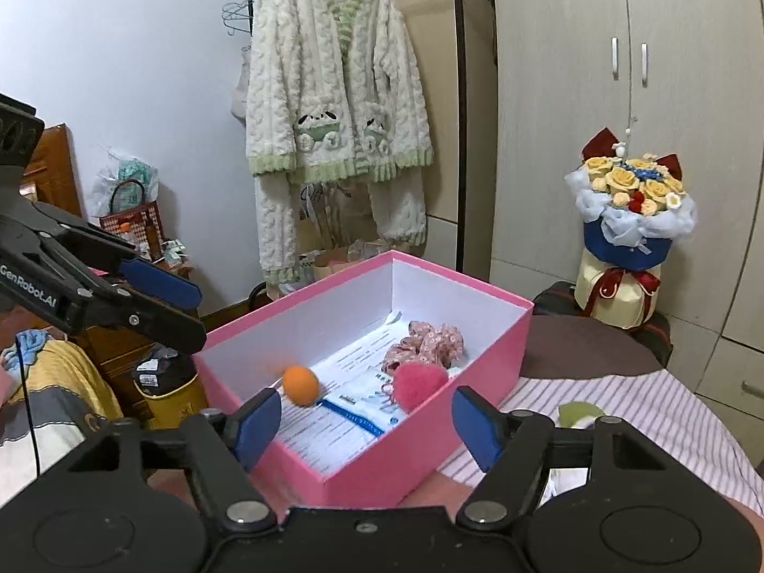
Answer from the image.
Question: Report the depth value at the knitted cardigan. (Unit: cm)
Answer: Approximately 97.0 cm

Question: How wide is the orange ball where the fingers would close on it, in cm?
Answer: Approximately 4.0 cm

